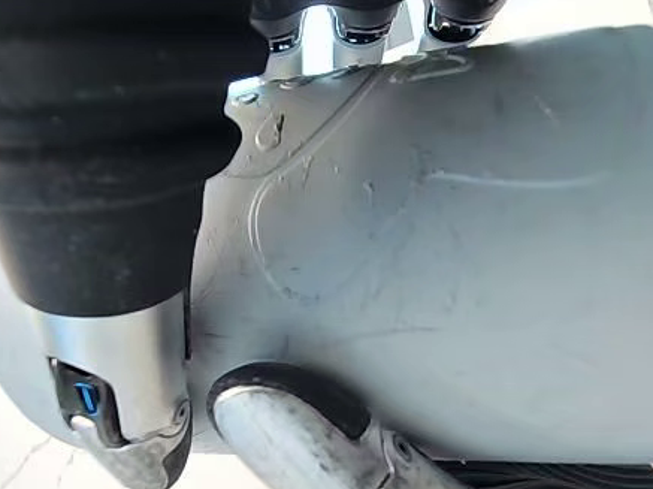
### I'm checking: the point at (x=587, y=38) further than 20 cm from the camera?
No

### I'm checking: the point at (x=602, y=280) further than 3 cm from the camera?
Yes

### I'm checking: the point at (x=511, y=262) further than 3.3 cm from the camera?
Yes

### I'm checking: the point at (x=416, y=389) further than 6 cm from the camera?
Yes

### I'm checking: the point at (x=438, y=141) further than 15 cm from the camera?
No

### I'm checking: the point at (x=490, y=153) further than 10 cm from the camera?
No

